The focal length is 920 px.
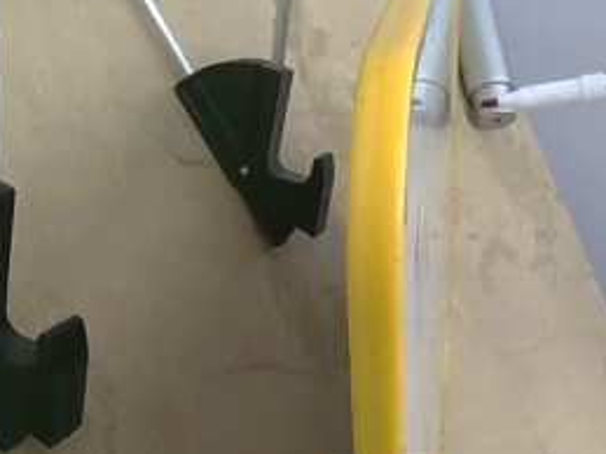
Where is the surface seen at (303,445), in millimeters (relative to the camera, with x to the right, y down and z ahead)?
(0, 79, 326)

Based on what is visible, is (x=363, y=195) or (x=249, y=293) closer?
(x=363, y=195)

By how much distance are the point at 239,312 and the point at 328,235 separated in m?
0.081

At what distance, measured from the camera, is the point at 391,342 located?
98mm

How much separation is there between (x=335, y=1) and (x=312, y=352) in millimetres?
222

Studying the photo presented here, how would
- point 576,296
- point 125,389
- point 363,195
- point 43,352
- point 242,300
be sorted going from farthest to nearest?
point 576,296, point 242,300, point 125,389, point 43,352, point 363,195

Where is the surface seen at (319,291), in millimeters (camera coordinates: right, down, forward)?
(7, 27, 375)

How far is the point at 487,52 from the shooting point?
0.597 m

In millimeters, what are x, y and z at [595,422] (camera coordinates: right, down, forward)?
(186, 124, 555)

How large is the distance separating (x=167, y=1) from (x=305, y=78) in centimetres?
8.3

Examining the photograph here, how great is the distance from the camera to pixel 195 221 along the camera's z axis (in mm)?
333

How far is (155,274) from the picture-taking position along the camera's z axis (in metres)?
0.307

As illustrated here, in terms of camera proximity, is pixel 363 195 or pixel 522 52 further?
pixel 522 52

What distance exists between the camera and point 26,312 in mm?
261

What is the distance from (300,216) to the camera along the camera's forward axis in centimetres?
35.4

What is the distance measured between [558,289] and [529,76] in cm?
20.3

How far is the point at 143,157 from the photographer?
1.071ft

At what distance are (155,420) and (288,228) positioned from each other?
10.5 cm

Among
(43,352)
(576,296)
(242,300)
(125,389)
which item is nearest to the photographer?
(43,352)

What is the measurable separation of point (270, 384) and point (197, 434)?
4.5 cm

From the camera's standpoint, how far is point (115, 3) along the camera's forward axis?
0.352 m

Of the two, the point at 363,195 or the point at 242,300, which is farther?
the point at 242,300

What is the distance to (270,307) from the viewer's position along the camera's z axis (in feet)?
1.136
